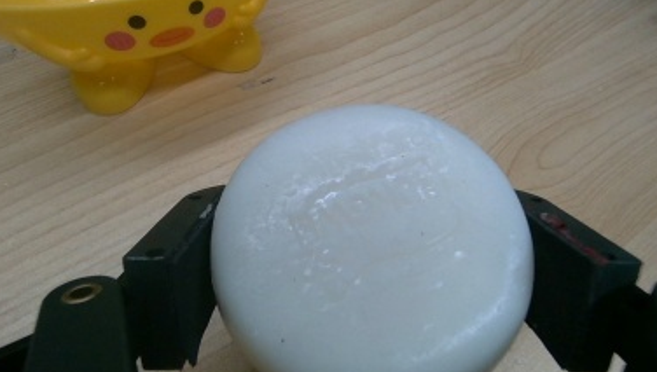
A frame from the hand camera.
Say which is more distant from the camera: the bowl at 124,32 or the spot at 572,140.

spot at 572,140

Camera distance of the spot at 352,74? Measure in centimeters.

19.5

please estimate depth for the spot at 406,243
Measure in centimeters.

7.1

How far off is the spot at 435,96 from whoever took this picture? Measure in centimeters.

19.3

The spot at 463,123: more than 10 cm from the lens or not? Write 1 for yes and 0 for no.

1

